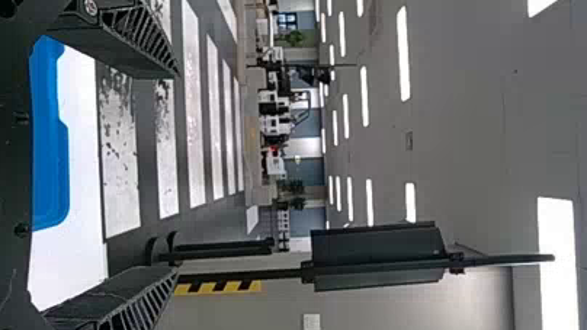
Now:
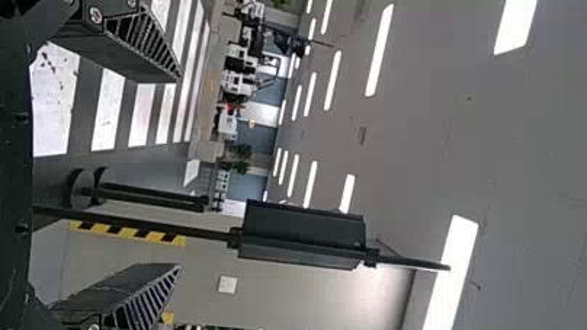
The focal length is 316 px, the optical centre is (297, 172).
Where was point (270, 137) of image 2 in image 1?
[319, 167]
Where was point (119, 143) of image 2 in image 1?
[183, 206]
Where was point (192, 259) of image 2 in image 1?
[271, 303]
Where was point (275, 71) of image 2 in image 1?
[307, 104]
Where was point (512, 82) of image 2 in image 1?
[560, 38]
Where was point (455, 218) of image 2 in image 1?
[541, 201]
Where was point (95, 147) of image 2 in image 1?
[163, 215]
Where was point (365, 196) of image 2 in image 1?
[432, 202]
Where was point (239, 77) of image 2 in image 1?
[275, 119]
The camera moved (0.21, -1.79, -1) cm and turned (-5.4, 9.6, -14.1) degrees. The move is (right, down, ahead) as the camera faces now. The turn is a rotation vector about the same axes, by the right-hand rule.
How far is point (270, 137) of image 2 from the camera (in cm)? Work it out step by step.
Match in image 1: (319, 167)
Lens distortion: small
Corrected for the turn = (319, 167) rotated by (5.4, -9.6, 14.1) degrees = (271, 136)
Shift in x = 271 - 270 = 1 px, too small to triangulate
Estimated depth ≈ 1165.9 cm
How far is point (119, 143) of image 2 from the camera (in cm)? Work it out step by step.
Match in image 1: (183, 206)
Lens distortion: small
Corrected for the turn = (183, 206) rotated by (5.4, -9.6, 14.1) degrees = (118, 140)
Shift in y = 140 - 143 = -3 px, too small to triangulate
Estimated depth ≈ 271.9 cm
